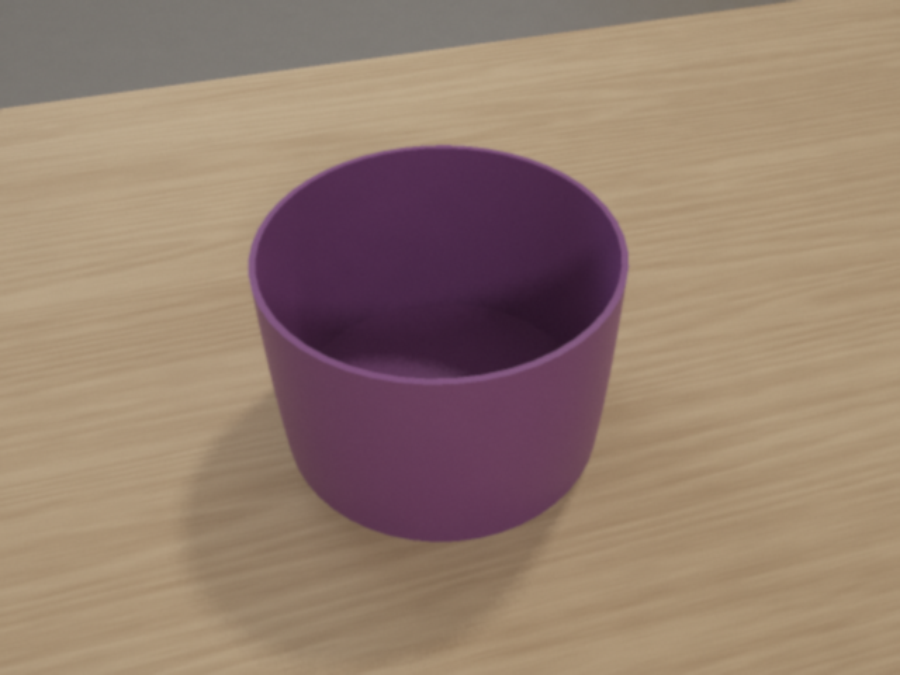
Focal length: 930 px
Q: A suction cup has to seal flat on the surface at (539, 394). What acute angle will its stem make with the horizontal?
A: 0 deg
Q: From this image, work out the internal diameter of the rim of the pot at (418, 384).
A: 4 inches
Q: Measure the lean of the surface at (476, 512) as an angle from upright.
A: 3 deg
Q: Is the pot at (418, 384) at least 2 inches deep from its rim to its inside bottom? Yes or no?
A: yes
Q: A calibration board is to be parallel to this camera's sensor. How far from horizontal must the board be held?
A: 46 deg
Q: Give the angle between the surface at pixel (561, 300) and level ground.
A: 88 deg
